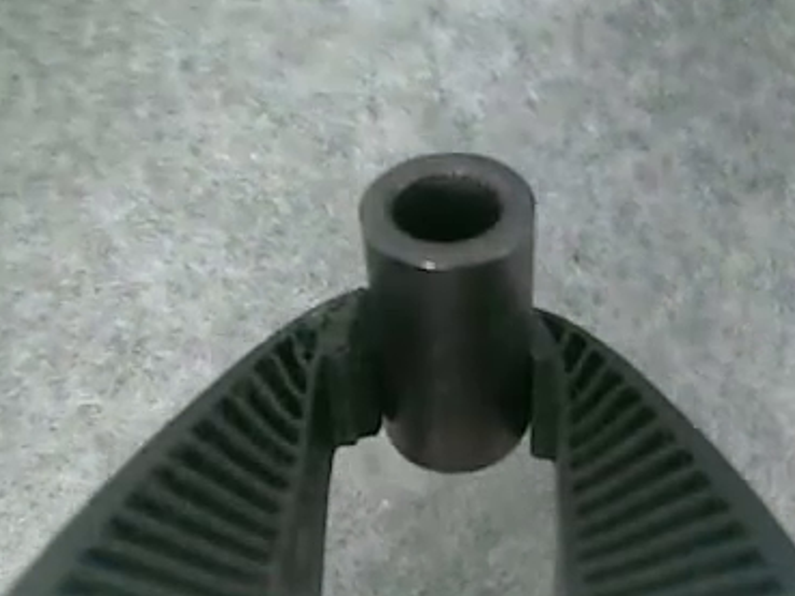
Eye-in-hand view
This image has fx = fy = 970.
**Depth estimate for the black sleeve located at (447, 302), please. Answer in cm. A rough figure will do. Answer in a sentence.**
The black sleeve located at (447, 302) lies at roughly 11 cm from the camera.

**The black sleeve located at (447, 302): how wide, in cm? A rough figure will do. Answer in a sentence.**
A grasp on the black sleeve located at (447, 302) requires a jaw opening of about 2 cm.

